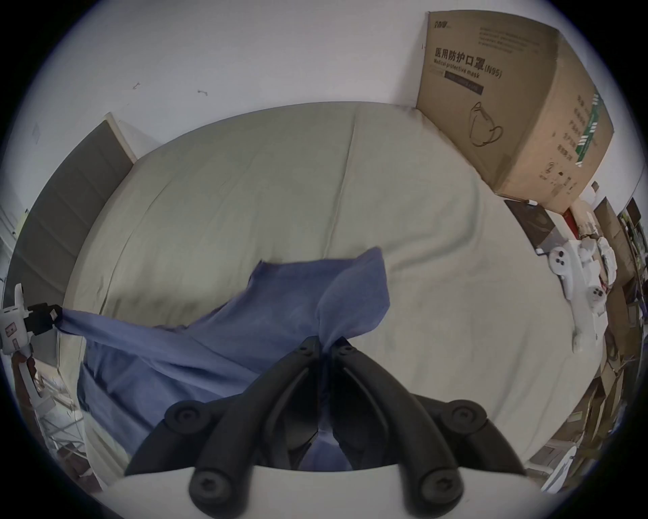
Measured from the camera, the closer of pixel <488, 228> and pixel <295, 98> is pixel <488, 228>.
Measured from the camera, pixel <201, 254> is 27.0 centimeters away.
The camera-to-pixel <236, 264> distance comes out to 25.8 centimeters.
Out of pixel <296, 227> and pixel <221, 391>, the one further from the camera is pixel <296, 227>.
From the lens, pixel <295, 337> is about 18.0 centimeters away.
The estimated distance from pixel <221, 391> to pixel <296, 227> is 23.8 centimeters.
